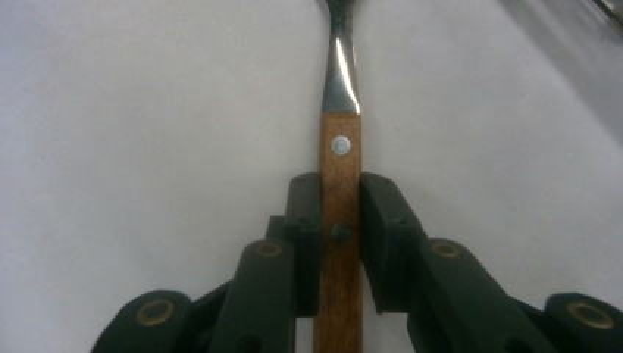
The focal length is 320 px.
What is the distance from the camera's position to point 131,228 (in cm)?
11.4

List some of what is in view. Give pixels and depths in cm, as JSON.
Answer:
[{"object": "handle", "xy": [338, 221], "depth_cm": 8.7}]

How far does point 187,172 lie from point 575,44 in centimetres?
14.5

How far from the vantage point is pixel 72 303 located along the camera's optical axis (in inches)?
4.42

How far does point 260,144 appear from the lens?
11.4 cm

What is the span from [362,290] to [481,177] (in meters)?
0.059

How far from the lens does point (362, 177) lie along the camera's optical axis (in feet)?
0.296

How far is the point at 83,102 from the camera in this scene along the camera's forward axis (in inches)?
4.63

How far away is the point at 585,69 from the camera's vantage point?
0.111 metres

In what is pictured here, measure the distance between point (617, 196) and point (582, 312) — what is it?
0.081 m

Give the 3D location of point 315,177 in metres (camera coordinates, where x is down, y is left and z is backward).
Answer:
(0.000, -0.001, -0.091)

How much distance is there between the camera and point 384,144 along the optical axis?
0.369ft

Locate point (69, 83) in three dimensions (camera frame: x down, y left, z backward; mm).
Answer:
(-35, 90, -118)

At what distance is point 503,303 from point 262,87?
9.6 cm

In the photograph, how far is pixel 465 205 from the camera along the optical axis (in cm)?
11.0
